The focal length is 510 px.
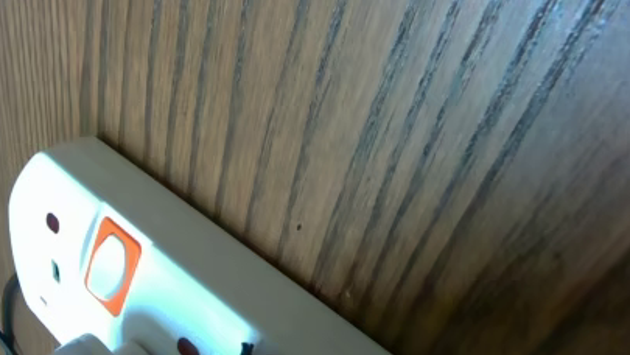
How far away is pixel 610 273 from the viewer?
0.249 ft

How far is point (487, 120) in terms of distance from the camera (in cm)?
7.9

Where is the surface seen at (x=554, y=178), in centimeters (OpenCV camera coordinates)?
(3.4, 0.0, 7.6)

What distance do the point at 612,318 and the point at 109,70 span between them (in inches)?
4.79

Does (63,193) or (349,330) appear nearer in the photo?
(349,330)

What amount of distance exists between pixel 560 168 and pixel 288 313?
0.184 feet

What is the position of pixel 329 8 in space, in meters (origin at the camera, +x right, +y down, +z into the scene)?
(0.002, -0.028, 0.088)

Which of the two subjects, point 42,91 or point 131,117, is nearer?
point 131,117

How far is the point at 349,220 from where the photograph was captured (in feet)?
0.327

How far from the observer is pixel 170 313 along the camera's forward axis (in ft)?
0.351

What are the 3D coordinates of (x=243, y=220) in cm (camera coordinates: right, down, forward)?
(-1.7, 1.0, 11.8)

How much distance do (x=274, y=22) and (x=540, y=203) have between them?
0.055 meters

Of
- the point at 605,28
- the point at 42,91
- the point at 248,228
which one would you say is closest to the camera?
the point at 605,28

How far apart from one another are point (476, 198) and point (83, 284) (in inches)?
3.88

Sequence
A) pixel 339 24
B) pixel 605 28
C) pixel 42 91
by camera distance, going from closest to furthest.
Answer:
1. pixel 605 28
2. pixel 339 24
3. pixel 42 91

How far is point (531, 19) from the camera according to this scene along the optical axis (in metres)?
0.072

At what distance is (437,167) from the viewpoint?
86 millimetres

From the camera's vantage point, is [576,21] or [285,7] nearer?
[576,21]

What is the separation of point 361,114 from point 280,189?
0.087 feet

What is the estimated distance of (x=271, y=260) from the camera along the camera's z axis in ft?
0.382

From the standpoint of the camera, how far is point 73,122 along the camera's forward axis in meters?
0.151

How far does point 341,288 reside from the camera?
0.107 metres

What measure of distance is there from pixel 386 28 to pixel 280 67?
0.076 feet
